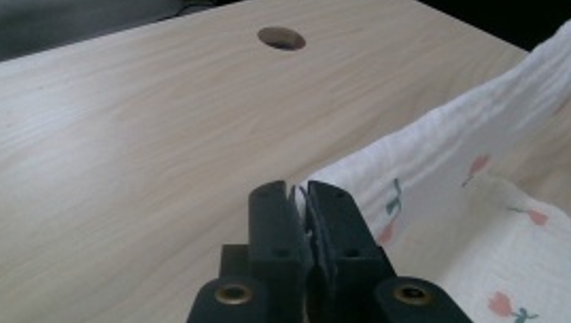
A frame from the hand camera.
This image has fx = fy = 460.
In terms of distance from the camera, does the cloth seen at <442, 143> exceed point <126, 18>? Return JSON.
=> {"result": false}
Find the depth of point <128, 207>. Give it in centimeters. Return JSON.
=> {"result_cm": 26.5}
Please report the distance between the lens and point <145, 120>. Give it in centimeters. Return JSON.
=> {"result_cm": 33.0}
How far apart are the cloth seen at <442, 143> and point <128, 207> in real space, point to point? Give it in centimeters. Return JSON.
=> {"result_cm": 17.7}
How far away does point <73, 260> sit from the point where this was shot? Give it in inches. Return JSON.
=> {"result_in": 9.1}
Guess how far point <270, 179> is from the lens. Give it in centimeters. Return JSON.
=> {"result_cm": 30.9}
